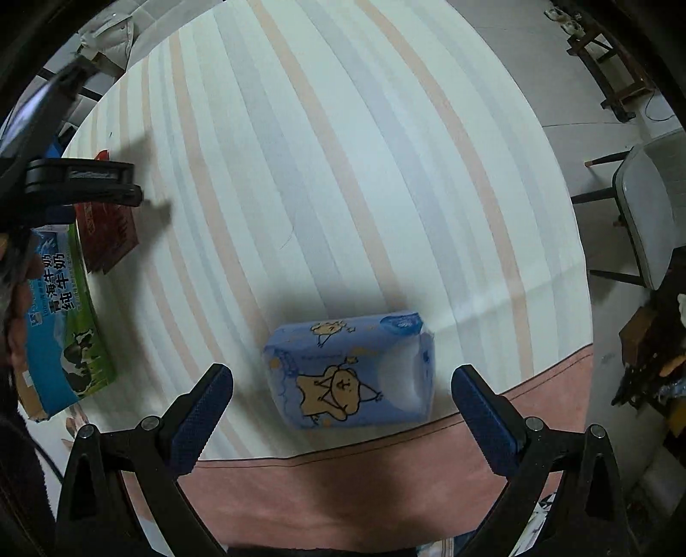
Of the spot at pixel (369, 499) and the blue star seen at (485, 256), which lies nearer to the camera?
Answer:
not in frame
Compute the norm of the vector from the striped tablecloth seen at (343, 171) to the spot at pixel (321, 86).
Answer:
6.9 cm
